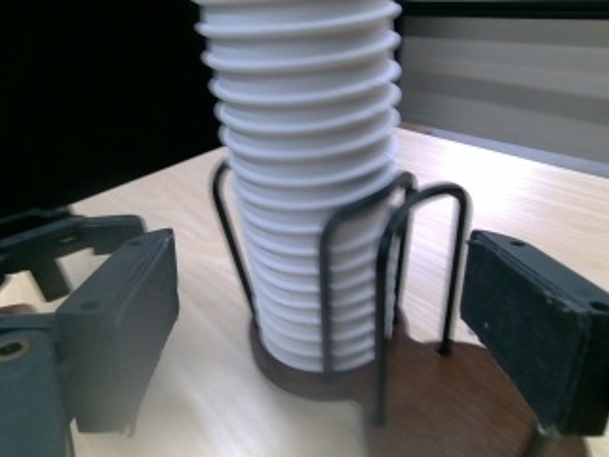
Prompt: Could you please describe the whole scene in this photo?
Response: A white, ribbed column stands on a dark brown base with black wire loops around it, on a light wood-look surface. Dark gripper jaws reach in from the left and right sides. The background is black on the left and grey on the right.

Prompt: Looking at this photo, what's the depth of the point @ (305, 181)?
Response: roughly 180 mm

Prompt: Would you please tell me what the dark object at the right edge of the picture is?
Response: It appears to be one of the gripper's jaws, a dark block-shaped finger.

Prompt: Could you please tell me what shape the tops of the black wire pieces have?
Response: They are rounded, bending over like an upside-down U.

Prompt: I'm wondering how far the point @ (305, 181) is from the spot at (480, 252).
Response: roughly 95 mm

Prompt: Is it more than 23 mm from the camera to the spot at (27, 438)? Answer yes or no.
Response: yes

